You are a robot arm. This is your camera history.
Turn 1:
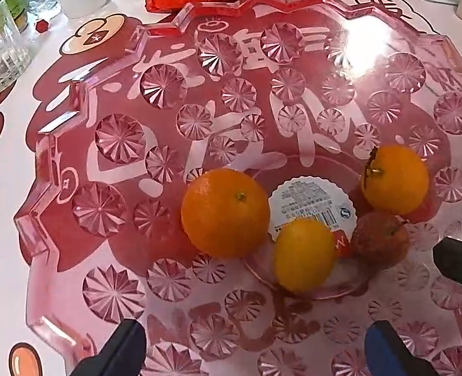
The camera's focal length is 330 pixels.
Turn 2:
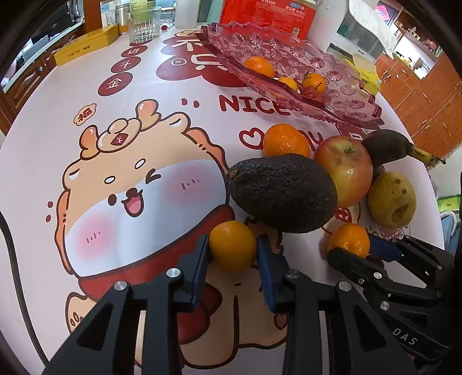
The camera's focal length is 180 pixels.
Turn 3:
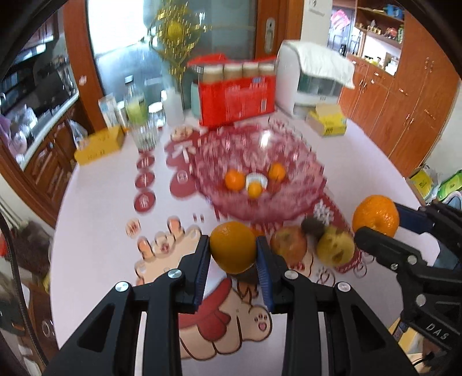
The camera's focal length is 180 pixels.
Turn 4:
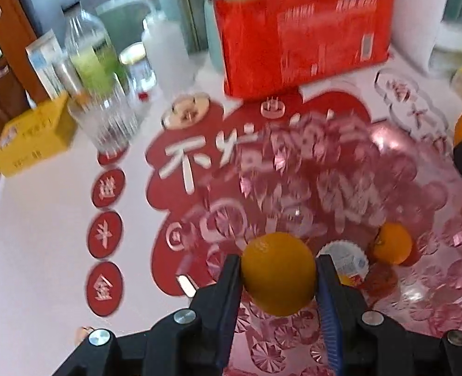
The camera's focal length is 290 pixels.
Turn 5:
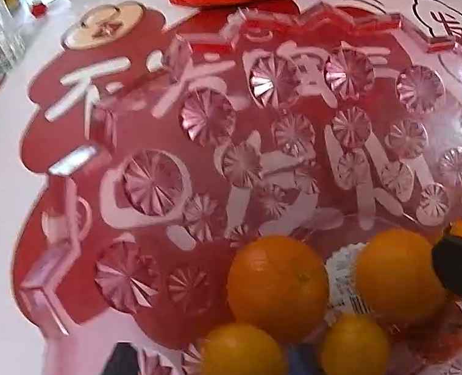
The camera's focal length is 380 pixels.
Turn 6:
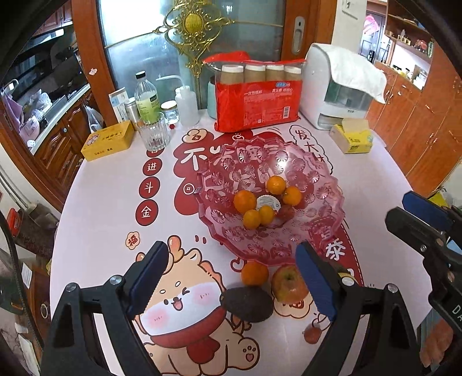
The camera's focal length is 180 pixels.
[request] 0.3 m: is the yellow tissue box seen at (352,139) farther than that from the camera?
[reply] yes
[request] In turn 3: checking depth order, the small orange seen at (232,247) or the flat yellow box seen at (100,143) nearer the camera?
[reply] the small orange
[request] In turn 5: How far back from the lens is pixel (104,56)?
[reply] 0.278 m
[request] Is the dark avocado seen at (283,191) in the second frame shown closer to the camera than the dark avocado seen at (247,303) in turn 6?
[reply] yes
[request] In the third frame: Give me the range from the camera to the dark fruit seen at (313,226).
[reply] 0.239 m
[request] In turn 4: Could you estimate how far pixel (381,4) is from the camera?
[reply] 0.311 m
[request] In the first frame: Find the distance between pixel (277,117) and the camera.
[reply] 0.226 m
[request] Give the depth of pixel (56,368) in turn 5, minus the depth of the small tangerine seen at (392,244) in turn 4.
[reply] -0.124 m
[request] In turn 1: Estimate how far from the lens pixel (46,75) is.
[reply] 0.287 m
